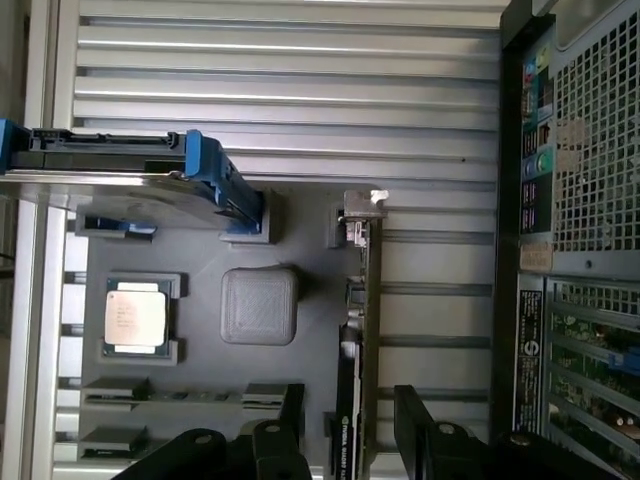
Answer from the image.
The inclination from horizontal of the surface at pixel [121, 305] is 2°.
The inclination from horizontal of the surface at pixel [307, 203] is 1°.
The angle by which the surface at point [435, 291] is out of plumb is 90°.
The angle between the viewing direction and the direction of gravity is 3°.
